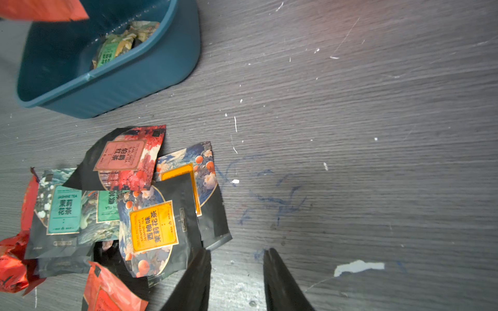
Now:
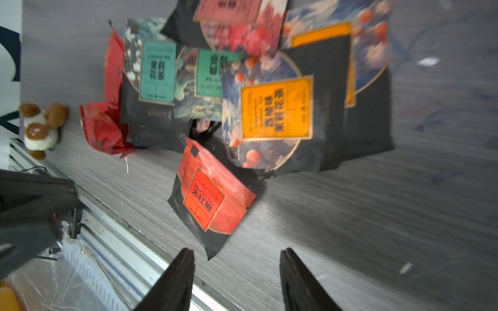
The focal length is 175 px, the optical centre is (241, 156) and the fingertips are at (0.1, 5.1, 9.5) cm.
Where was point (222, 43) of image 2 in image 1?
[113, 185]
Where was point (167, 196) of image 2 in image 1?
out of view
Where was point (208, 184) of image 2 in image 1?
[109, 302]
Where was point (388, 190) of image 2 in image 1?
[235, 270]
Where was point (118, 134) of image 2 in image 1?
[24, 269]
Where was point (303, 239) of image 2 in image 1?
out of view
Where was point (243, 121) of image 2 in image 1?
[132, 238]
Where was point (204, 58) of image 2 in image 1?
[104, 193]
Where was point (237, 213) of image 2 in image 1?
out of view
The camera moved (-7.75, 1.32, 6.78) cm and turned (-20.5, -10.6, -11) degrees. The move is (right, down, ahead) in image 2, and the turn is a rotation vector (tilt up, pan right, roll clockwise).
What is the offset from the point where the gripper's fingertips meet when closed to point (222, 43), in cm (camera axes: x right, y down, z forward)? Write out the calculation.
Match in image 1: (113, 185)
Lens distortion: small
Corrected for the turn = (113, 185) rotated by (20.5, 10.6, 11) degrees = (157, 102)
Shift in x = 157 − 222 = -65 px
Pixels from centre = 157 − 241 = -84 px
Depth = (focal length × move right − pixels from centre × move ahead) / shift = (175 × (-7.75) − (-84) × 6.78) / (-65) = (-1356.25 − (-569.52)) / (-65) = -786.73 / (-65) = 12.1 cm
Right of the camera ≈ -1.3 cm
Down from the camera ≈ -7.2 cm
Offset = (right, down, depth) − fingertips = (-1.3, -7.2, 12.1) − (0.1, 5.1, 9.5) = (-1.4, -12.3, 2.6) cm
Between the fingers? no
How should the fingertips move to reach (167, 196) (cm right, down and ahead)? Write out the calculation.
Match in image 1: out of view, so can't triangulate
Depth ≈ 20.0 cm
Right of the camera ≈ -8.4 cm
Down from the camera ≈ 4.2 cm
Offset = (right, down, depth) − fingertips = (-8.4, 4.2, 20.0) − (0.1, 5.1, 9.5) = (-8.5, -0.9, 10.5) cm
Between the fingers? no
